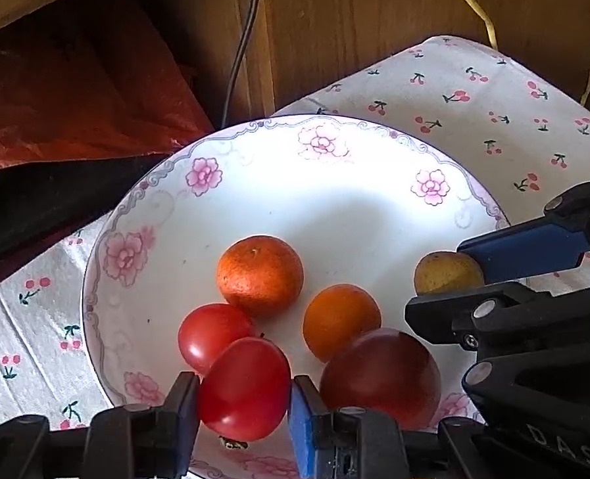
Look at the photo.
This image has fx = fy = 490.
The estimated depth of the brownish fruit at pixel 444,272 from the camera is 16.4 centimeters.
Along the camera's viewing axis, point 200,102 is 41.3 centimeters out.
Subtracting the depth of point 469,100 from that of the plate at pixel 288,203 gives -5.2 centimeters.
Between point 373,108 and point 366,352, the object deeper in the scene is point 373,108.
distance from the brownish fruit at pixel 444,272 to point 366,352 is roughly 4.0 centimeters
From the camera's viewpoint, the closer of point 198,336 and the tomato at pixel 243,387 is the tomato at pixel 243,387.
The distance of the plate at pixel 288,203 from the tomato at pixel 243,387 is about 12.0 centimeters.
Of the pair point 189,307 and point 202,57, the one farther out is point 202,57.
